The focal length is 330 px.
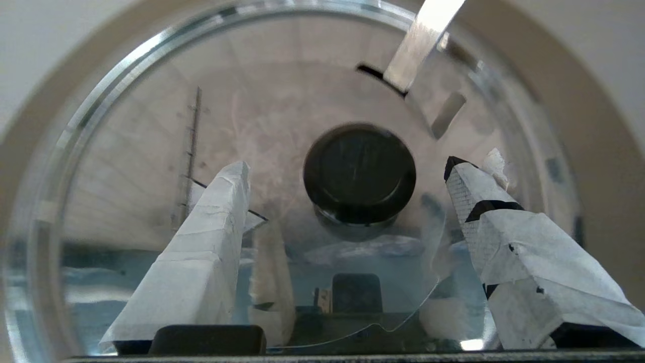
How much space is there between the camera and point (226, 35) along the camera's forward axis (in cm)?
17.6

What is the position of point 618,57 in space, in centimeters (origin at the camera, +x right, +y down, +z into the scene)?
(14.8, -6.3, 16.3)

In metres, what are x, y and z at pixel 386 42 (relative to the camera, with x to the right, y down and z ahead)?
(0.033, -0.076, 0.176)

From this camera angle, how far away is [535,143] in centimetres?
15.1

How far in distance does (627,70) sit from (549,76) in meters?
0.036

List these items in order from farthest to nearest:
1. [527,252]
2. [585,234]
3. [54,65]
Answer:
[54,65] → [585,234] → [527,252]

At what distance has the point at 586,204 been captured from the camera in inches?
5.64

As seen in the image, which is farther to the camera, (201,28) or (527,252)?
(201,28)

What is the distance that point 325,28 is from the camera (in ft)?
0.590

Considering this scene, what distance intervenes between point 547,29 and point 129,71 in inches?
8.75

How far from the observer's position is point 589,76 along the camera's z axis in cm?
16.2

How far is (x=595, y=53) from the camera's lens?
16.5 centimetres

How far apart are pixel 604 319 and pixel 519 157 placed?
0.332ft

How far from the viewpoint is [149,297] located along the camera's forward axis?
6.9 centimetres

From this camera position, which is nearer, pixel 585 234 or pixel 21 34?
pixel 585 234

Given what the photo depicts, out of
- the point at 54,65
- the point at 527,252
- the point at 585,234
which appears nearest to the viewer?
the point at 527,252

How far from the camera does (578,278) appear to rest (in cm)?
7.0

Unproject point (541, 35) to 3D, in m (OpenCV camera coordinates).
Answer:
(0.116, -0.079, 0.172)

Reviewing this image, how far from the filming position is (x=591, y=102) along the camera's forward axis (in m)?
0.158

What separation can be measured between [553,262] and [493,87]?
11.6 cm

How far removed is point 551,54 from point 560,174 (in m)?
0.068
